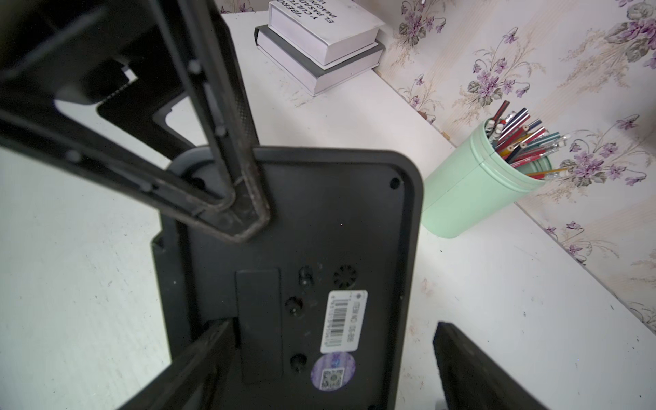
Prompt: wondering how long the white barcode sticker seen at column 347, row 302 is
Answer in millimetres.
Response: 29 millimetres or so.

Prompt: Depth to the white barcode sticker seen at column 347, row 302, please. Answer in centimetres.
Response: Close to 10 centimetres.

